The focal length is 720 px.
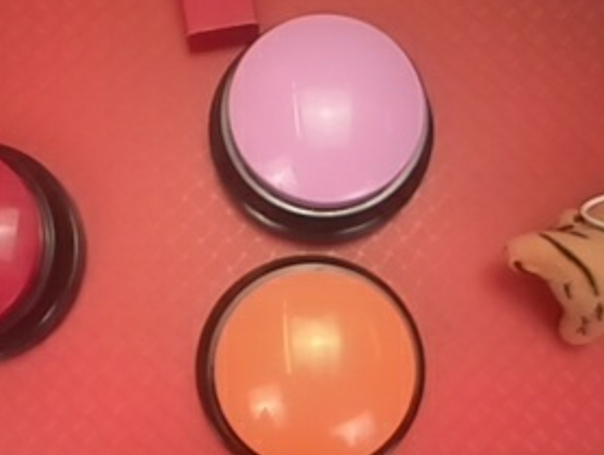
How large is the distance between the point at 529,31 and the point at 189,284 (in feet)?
0.58

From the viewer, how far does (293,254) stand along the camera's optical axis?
0.29 meters

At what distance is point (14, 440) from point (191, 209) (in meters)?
0.12

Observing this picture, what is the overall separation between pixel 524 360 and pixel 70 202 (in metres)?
0.19

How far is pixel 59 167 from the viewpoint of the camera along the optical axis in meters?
0.29

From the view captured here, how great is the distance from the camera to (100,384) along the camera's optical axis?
273 millimetres

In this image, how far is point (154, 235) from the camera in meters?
0.29

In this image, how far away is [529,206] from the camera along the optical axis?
0.30 metres

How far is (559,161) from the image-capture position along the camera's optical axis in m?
0.30

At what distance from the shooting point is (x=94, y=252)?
283 millimetres

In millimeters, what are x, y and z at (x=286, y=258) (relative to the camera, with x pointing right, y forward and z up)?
(-6, 275, -12)

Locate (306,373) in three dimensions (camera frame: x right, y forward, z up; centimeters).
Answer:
(0.2, 24.5, -5.0)

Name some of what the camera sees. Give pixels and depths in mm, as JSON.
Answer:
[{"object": "orange button", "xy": [310, 367], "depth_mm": 245}, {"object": "textured red tray", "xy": [11, 447], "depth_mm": 266}]

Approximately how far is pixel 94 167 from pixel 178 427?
0.11m

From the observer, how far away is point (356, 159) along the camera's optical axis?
0.26m
